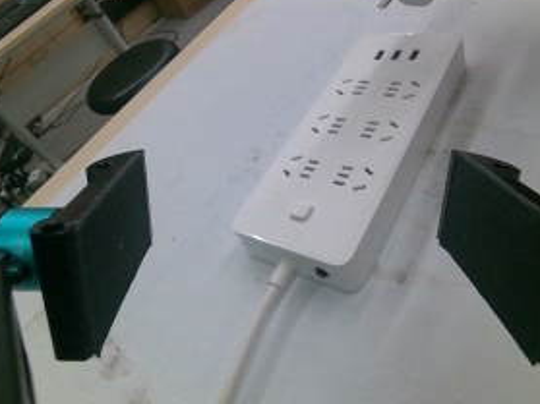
(1) Estimate the power strip's real width, not how big it looks in the image.
A: 0.092 m
B: 0.129 m
Solution: A
(2) Please tell me the depth of the power strip as seen from the camera.
A: 0.266 m
B: 2.145 m
C: 0.534 m
D: 1.070 m
Solution: A
